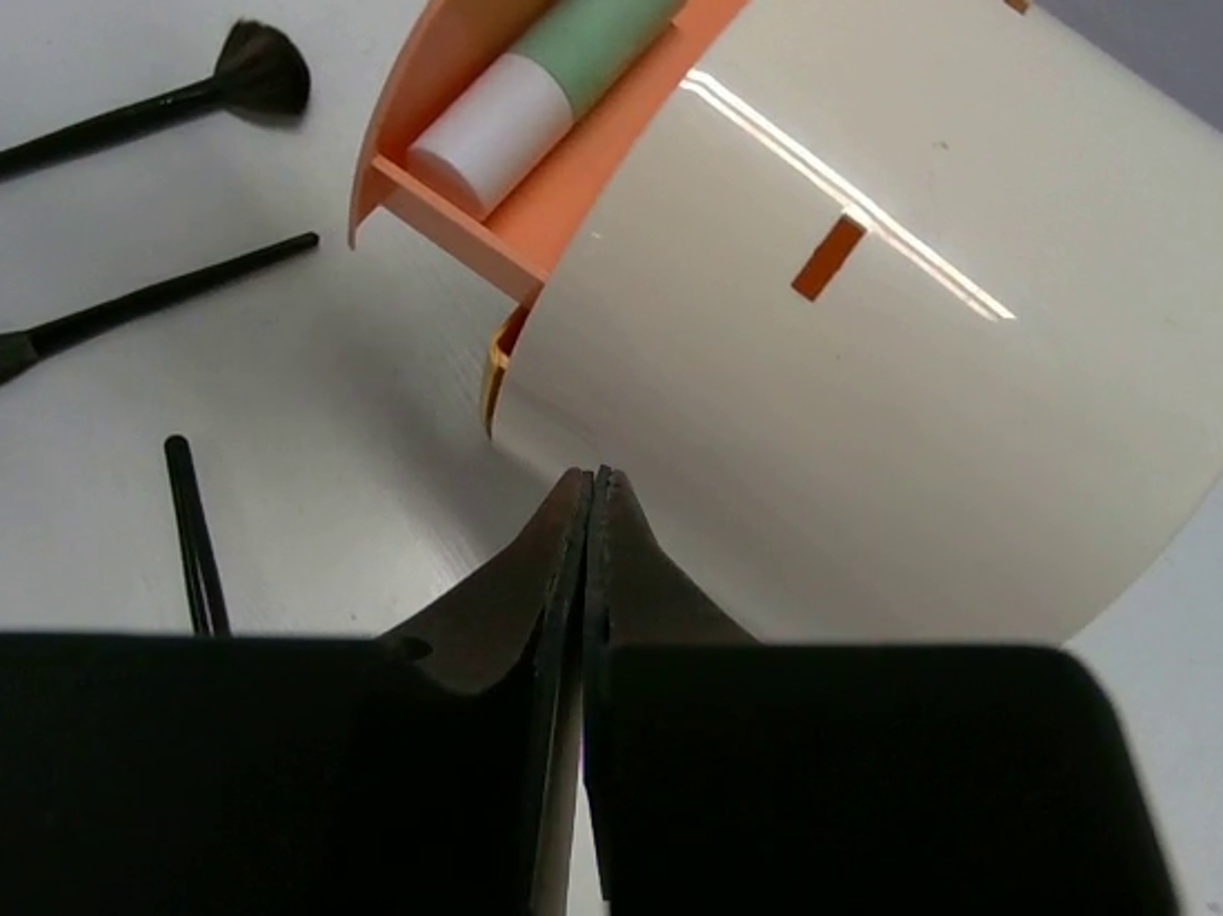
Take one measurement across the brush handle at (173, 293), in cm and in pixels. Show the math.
Actual size ≈ 14.0 cm
Edges: (34, 344), (316, 242)
Apparent size = √((316 − 34)² + (344 − 242)²) = 300 px
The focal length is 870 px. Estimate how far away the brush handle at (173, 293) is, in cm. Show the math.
Distance from the camera = focal length × actual size ÷ apparent size = 870 × 14.0 ÷ 300 = 40.6 cm
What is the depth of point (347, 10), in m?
0.516
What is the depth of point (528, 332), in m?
0.241
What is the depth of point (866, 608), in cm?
24.2
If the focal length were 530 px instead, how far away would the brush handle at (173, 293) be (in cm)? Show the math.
Distance from the camera = focal length × actual size ÷ apparent size = 530 × 14.0 ÷ 300 = 24.7 cm
